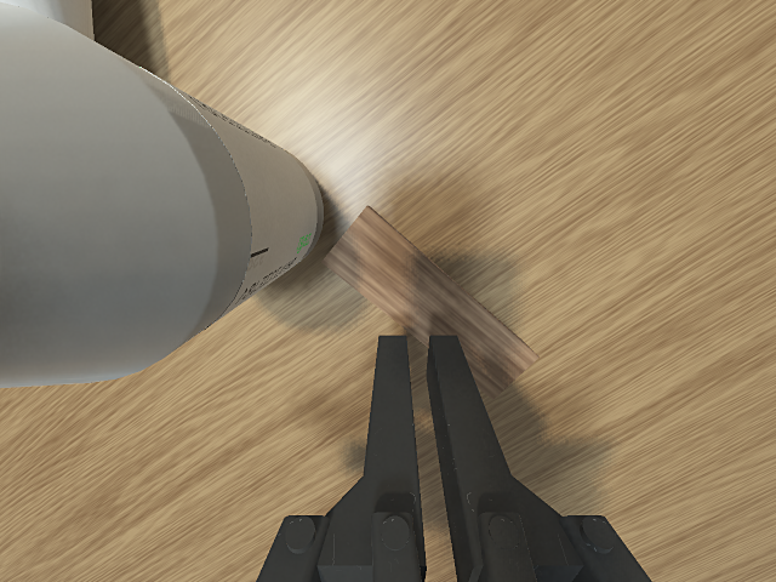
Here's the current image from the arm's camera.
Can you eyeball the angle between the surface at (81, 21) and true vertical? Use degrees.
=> 16
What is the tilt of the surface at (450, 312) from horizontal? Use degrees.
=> 0
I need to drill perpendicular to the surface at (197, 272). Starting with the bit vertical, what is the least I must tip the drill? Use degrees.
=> 61
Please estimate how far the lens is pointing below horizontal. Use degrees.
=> 74
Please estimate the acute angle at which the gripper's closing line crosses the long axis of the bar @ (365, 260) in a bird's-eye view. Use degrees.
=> 41
